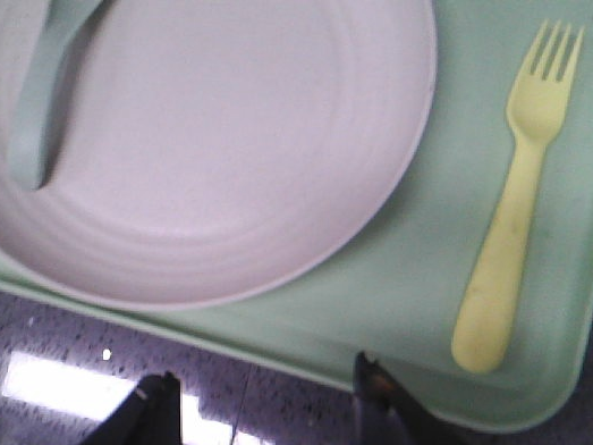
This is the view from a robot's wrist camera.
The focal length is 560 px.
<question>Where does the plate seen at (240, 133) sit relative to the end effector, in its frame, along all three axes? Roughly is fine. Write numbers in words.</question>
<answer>Left by one centimetre, up by three centimetres, forward by seventeen centimetres.</answer>
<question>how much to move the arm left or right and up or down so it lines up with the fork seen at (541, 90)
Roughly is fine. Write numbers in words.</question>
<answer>Right by thirteen centimetres, up by five centimetres.</answer>
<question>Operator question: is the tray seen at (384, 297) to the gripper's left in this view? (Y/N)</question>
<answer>N.</answer>
